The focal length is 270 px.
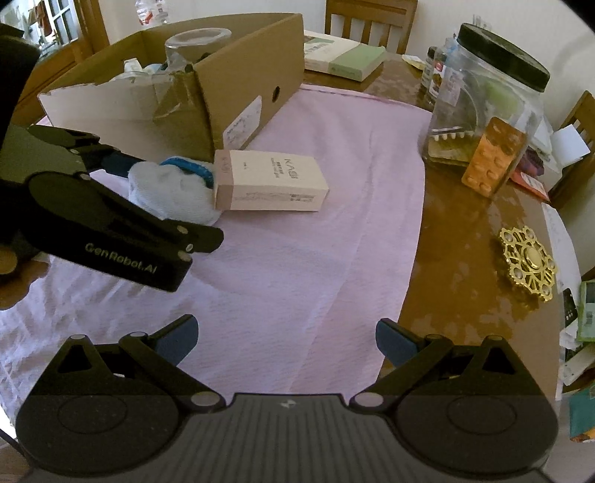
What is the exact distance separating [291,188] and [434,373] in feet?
0.471

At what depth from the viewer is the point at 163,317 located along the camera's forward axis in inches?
6.34

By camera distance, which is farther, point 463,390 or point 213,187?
point 213,187

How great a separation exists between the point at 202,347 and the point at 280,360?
4.7 centimetres

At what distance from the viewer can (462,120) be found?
196 millimetres

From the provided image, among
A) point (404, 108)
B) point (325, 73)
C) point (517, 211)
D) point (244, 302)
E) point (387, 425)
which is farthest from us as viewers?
point (325, 73)

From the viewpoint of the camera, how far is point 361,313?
16.1cm

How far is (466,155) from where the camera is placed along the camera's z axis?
0.677 ft

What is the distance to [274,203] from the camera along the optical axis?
0.188 m

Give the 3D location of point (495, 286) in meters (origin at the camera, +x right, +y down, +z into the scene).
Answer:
(0.160, 0.024, 0.169)

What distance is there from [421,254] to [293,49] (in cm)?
25.5

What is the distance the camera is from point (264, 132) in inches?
10.29

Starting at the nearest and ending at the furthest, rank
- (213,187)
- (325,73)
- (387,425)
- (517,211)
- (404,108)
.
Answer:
(387,425)
(213,187)
(517,211)
(404,108)
(325,73)

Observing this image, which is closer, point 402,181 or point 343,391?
point 343,391

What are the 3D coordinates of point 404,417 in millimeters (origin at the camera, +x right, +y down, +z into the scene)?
(24, 33, 46)

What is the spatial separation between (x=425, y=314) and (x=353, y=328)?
5.1 centimetres

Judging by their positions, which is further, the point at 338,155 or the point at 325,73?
the point at 325,73

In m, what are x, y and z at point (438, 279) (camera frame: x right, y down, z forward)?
(0.106, 0.017, 0.173)

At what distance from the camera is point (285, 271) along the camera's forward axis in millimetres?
177

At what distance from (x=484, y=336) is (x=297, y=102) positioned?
0.308m

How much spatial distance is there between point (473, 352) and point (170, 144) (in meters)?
0.238

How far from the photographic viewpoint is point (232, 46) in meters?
0.156

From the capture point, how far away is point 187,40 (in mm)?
152
